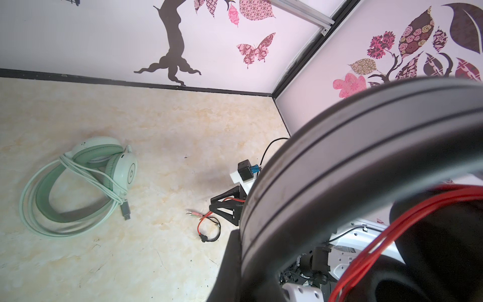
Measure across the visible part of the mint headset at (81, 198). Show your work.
Real size ~ 18.0 cm
Edges: (67, 152), (91, 228)
Size in the image = sqrt((91 - 67)**2 + (228 - 152)**2) = 80 px
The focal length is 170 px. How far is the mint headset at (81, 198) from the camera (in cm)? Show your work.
Depth = focal length * real size / size in the image = 170 * 18.0 / 80 = 38.2 cm
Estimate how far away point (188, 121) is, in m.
0.669
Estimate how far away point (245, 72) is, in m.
0.853
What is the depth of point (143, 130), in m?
0.571
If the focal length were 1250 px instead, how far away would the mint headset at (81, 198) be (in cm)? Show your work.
Depth = focal length * real size / size in the image = 1250 * 18.0 / 80 = 281.2 cm
